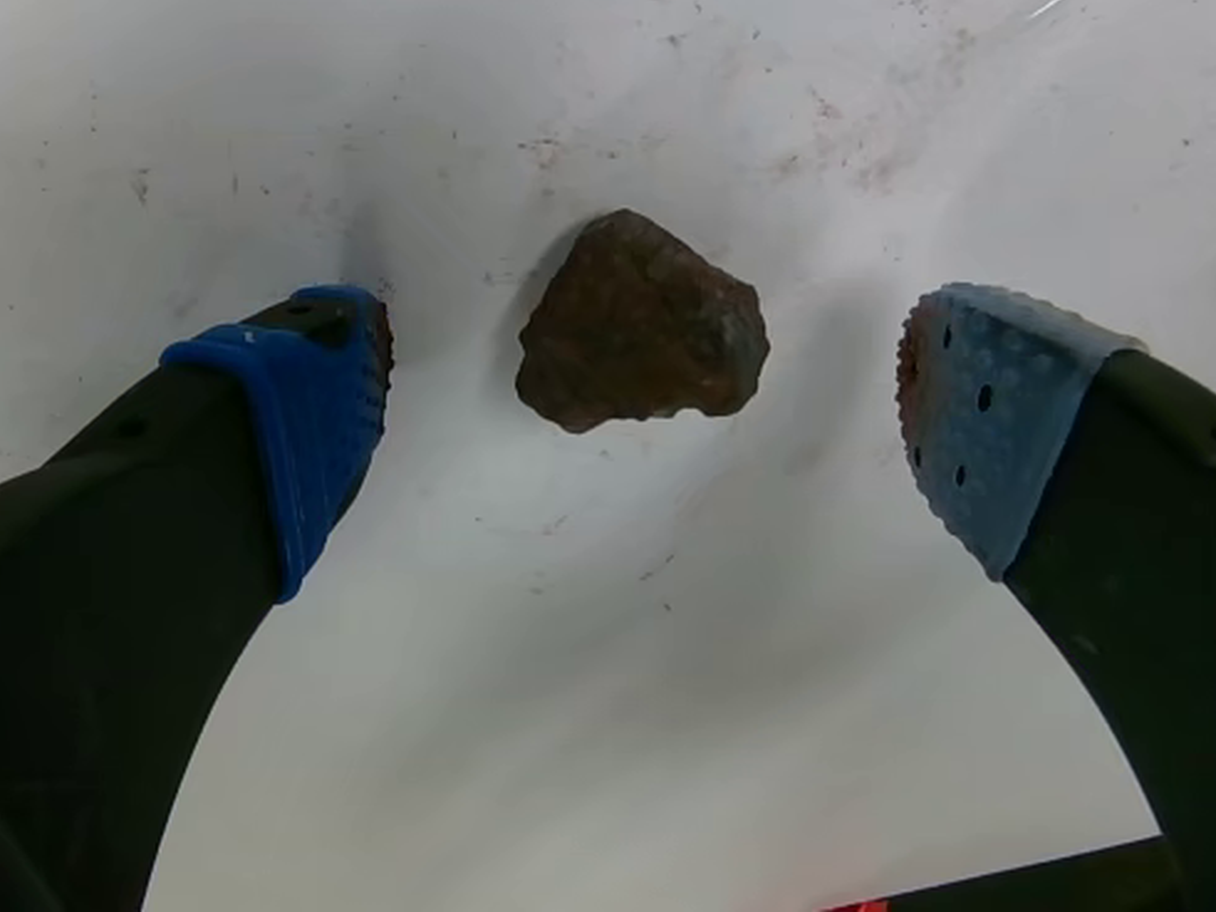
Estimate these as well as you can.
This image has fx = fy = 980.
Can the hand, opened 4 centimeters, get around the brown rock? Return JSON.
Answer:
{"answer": true}
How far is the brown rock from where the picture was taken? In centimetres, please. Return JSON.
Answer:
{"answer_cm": 10.7}
